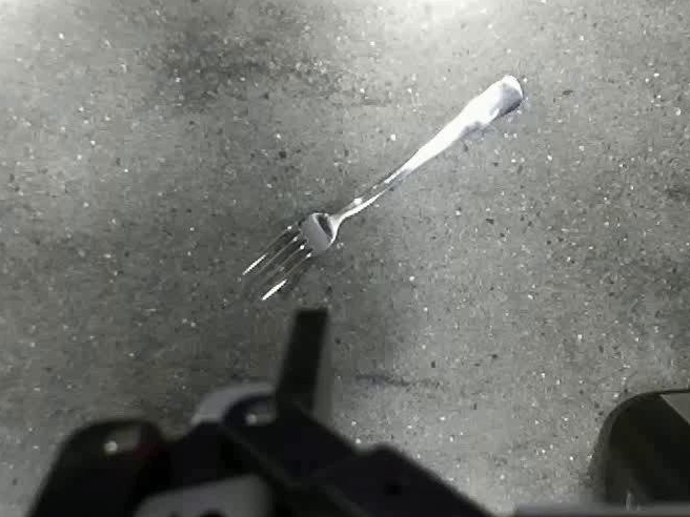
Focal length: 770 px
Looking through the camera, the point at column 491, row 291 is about 47.6 centimetres away.
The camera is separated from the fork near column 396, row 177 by 45.3 centimetres.
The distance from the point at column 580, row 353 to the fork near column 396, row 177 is 16.8 centimetres.
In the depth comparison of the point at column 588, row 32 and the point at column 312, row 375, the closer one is the point at column 312, row 375.
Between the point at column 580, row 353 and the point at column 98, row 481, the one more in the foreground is the point at column 98, row 481.
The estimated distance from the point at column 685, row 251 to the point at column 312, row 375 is 41.3 centimetres.
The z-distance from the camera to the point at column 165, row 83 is 43.3 centimetres.
